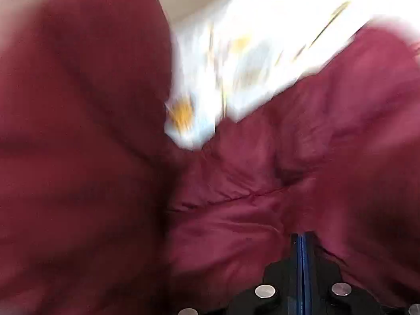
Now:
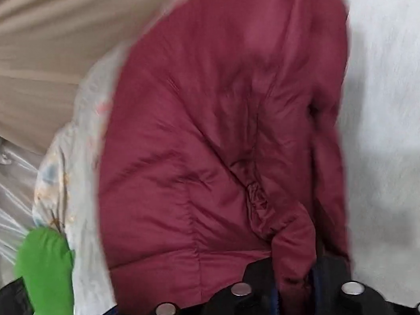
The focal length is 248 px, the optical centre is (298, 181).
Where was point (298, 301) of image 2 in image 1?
moved
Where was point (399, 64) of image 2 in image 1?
out of view
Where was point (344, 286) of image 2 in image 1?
on the gripper
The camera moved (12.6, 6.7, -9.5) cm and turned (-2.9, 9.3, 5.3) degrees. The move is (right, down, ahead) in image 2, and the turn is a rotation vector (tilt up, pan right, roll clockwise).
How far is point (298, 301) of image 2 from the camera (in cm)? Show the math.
Match in image 1: it moved, so can't triangulate
Depth by eye ≈ 8.6 cm
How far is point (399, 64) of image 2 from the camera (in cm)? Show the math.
Match in image 1: out of view, so can't triangulate
Depth by eye ≈ 16.8 cm
